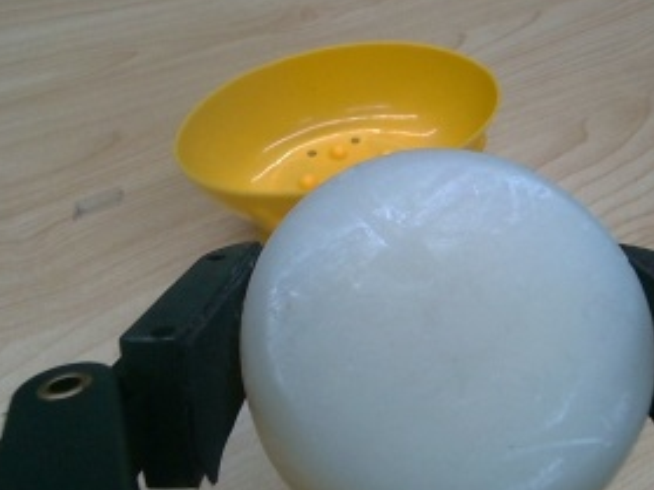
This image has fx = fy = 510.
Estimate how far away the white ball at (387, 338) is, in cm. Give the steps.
Physical size ≈ 6.2 cm
Opposite edges: (242, 338), (652, 338)
Apparent size = 652 − 242 = 410 px
Depth = focal length × physical size / apparent size = 510 × 6.2 / 410 = 7.7 cm
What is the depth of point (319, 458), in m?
0.068
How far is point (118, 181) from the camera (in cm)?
23.3
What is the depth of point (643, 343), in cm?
7.6
